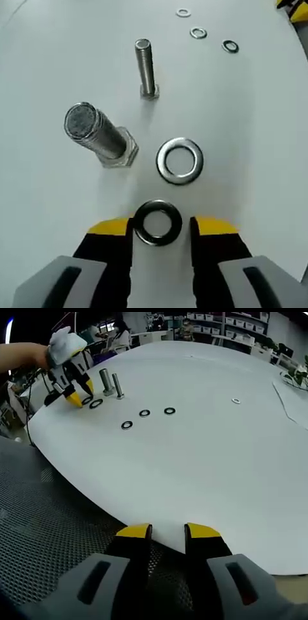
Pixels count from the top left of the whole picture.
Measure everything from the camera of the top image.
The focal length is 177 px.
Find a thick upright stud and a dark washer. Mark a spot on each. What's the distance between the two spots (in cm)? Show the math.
Thick upright stud: at (98, 134), depth ≈ 7.9 cm
Dark washer: at (158, 222), depth ≈ 12.6 cm
Gap in the image plane ≈ 7.1 cm
Depth gap = 12.6 − 7.9 = 4.7 cm
Distance = √(gap in the image plane² + depth gap²) = √(7.1² + 4.7²) = 8.5 cm
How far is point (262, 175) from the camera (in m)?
0.132
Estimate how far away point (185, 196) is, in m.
0.130
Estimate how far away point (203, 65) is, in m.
0.158
